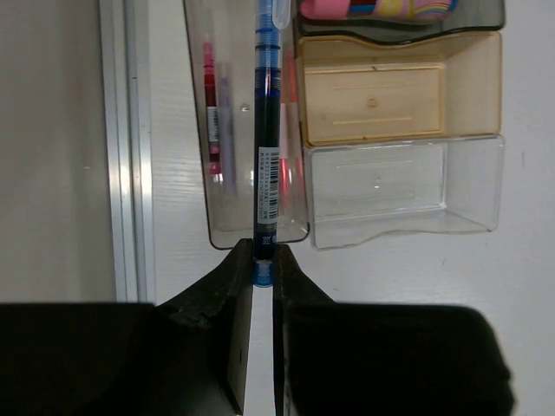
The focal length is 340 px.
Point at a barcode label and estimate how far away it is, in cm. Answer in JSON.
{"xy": [269, 155], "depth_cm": 12.5}
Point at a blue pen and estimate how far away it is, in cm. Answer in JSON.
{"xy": [272, 12], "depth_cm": 11.2}
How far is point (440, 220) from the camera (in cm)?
34.5
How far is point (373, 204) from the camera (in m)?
0.33
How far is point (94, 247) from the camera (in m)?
0.31
